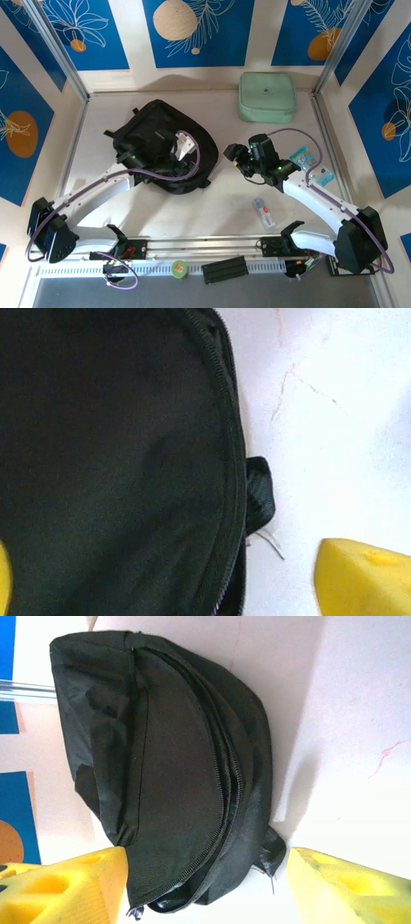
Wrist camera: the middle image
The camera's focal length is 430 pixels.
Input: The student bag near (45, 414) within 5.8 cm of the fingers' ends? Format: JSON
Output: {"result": false}
